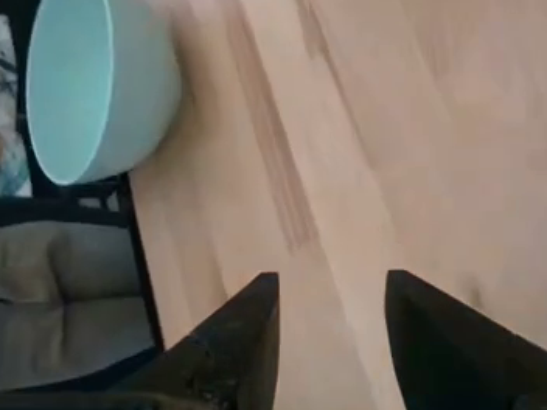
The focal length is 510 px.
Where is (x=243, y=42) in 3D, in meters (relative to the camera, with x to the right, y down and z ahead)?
(-0.020, -0.107, 0.332)

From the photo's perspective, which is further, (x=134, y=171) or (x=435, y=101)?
(x=134, y=171)

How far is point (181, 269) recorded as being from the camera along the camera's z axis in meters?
0.39

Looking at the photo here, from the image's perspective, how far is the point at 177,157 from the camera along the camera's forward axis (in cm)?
39.3

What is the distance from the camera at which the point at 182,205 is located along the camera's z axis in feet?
1.27

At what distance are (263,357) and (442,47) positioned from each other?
19.5cm

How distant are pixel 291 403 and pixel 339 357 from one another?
52 mm

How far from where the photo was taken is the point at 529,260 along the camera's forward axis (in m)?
0.20

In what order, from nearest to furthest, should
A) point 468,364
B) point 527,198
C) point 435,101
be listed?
1. point 468,364
2. point 527,198
3. point 435,101

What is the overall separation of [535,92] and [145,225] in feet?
1.06

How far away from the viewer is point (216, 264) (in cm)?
35.7

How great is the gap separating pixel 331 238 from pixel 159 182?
0.618 feet

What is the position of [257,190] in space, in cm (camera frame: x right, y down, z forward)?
(-1.0, -0.9, 32.3)

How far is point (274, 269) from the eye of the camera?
313 millimetres

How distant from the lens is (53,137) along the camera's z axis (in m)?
0.38

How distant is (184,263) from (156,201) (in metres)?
0.06

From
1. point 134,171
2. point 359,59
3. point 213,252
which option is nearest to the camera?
point 359,59

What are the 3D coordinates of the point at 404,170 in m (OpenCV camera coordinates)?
(0.064, -0.017, 0.243)

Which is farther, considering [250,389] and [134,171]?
[134,171]

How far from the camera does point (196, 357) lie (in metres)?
0.07

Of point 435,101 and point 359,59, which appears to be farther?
point 359,59

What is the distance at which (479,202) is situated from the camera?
215 millimetres

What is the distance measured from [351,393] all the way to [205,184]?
177 mm
